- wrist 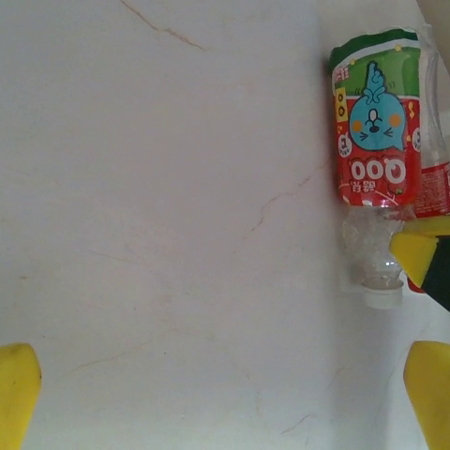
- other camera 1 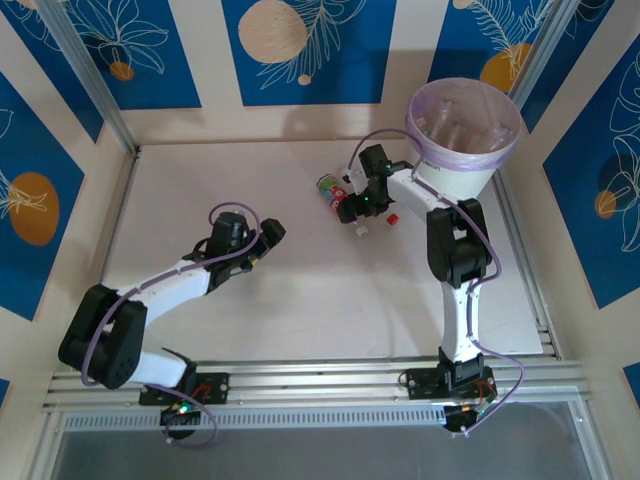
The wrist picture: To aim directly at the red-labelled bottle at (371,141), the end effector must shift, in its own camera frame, up.
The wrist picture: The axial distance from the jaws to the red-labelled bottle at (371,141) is 0.190m.
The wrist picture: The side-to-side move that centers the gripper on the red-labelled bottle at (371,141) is 0.107m to the right.
